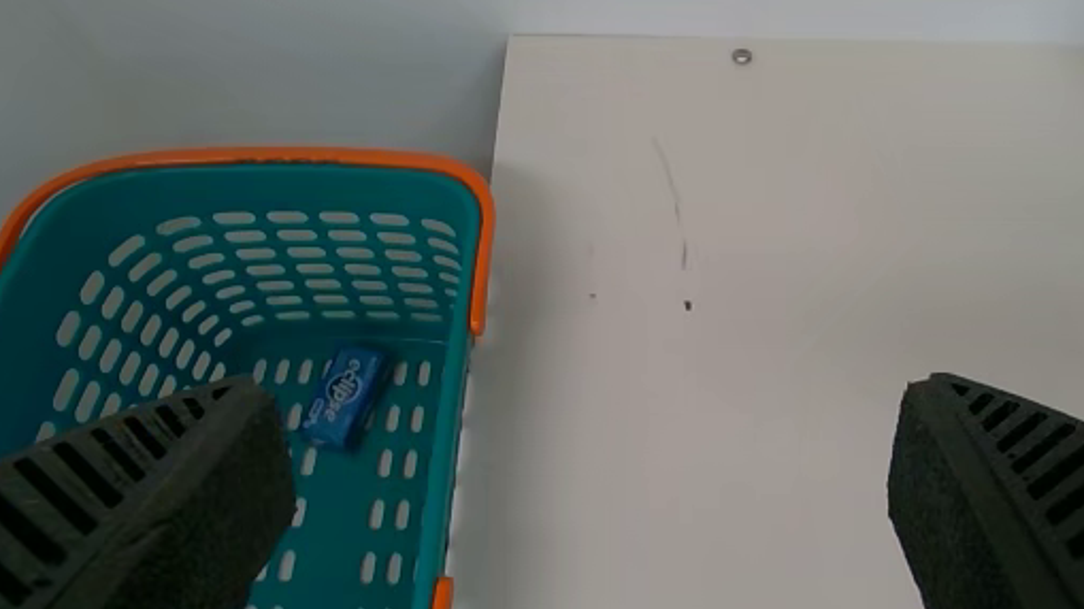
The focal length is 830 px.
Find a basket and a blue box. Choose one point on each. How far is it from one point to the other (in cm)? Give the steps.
Basket: pixel (150, 275), depth ≈ 54.0 cm
Blue box: pixel (339, 407), depth ≈ 60.0 cm
Difference in the image plane ≈ 13.8 cm
Depth difference = 60.0 − 54.0 = 6.0 cm
Straight-line distance = √(difference in the image plane² + depth difference²) = √(13.8² + 6.0²) = 15.0 cm
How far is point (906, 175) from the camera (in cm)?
55.8
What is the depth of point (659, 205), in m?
0.543
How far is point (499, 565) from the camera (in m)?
0.435
